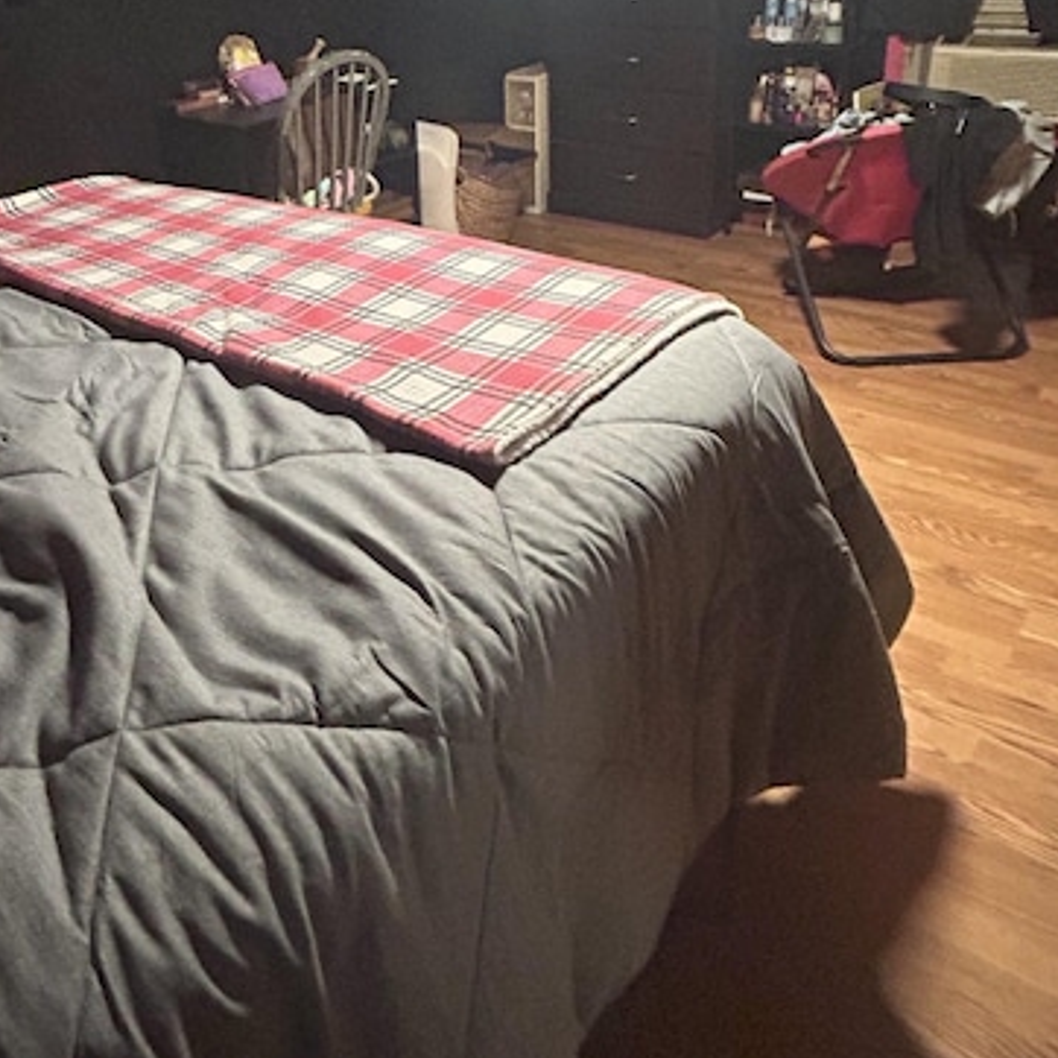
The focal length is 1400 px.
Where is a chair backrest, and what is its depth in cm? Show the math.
Pixel: (334, 130)
Opposite edges: (314, 206), (352, 51)
Apparent size = sqrt((352 - 314)^2 + (206 - 51)^2) = 160 px
Physical size: about 49.4 cm
Distance from the camera = focal length * physical size / apparent size = 1400 * 49.4 / 160 = 432.2 cm
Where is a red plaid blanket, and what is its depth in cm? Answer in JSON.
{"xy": [328, 305], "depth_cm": 230.6}
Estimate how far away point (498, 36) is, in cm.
613.3
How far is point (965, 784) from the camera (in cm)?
256.6
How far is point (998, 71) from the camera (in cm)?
473.4
